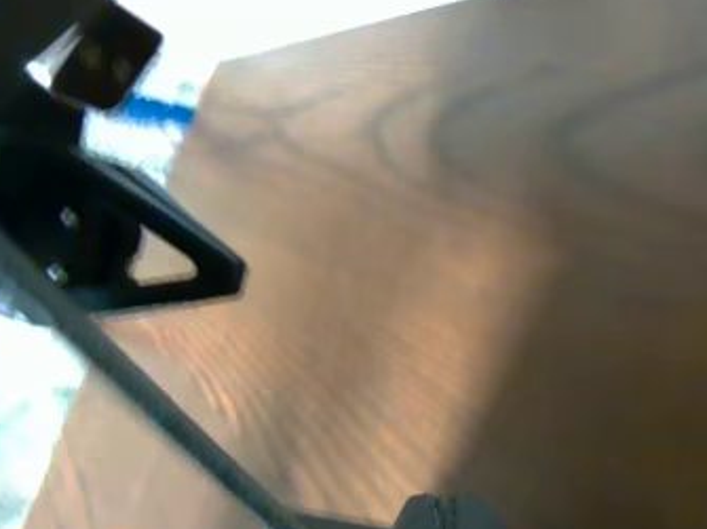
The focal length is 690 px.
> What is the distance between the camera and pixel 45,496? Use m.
about 0.935 m
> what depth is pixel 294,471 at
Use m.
about 0.443 m
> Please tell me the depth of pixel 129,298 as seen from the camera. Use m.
about 0.258 m
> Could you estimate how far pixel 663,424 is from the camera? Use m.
about 0.241 m
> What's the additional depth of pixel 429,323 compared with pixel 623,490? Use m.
about 0.136 m
